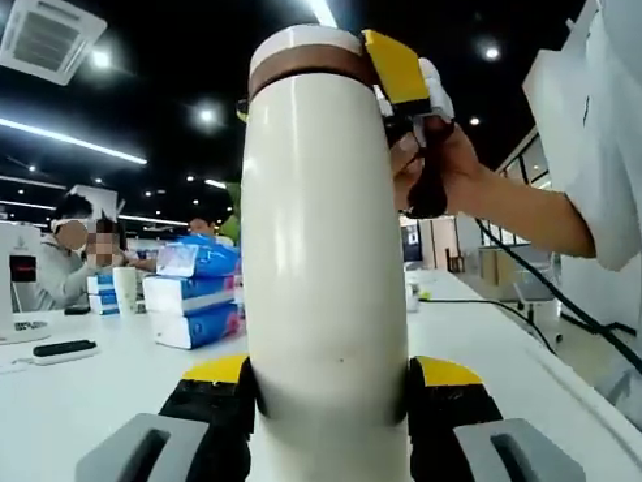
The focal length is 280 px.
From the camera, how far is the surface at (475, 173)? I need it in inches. Around 8.9 in.
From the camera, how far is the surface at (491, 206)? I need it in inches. Around 9.5 in.
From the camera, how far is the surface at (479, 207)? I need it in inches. Around 9.5 in.
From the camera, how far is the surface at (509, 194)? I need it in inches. Around 9.4 in.
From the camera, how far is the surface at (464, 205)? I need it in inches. Around 9.4 in.
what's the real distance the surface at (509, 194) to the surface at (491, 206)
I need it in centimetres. Around 2.9 cm.
